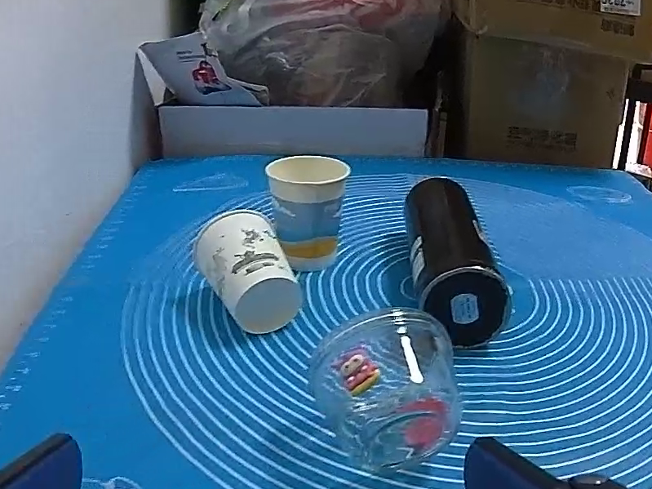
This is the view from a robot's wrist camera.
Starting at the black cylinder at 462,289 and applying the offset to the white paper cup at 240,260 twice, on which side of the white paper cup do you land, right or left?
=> left
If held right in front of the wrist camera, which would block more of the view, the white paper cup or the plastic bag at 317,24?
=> the plastic bag
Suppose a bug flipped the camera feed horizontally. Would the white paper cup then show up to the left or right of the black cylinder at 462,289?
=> right
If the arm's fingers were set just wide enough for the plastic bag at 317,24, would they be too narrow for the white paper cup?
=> no
